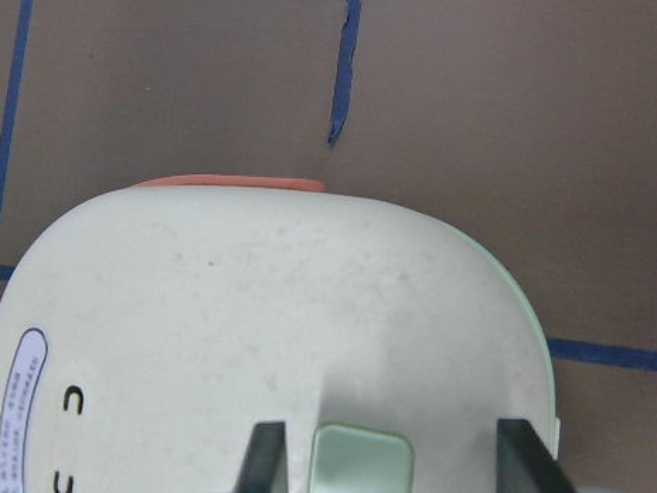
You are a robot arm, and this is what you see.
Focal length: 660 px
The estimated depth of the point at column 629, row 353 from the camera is 0.33 m.
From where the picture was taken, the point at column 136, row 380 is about 0.21 m away.
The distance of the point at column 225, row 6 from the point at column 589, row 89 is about 0.23 m.
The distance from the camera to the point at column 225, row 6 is 0.42 m.
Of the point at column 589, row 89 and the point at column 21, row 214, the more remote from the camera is the point at column 21, row 214.
